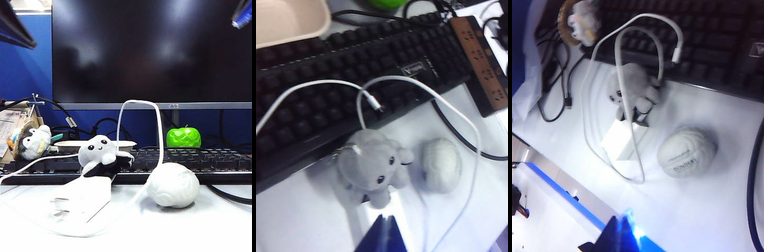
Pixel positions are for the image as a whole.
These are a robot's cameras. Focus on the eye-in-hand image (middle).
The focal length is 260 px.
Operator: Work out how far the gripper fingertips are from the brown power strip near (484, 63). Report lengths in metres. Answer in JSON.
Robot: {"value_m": 0.434}
